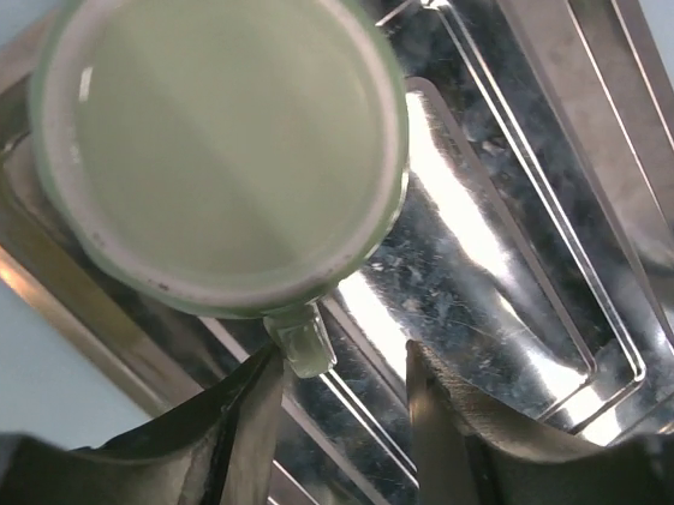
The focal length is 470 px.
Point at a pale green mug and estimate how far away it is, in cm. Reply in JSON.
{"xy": [215, 144], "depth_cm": 9.7}
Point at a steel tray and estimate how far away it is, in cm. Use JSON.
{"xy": [540, 275], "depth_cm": 22.3}
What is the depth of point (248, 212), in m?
0.101
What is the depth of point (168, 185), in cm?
9.7
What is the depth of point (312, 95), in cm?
9.7
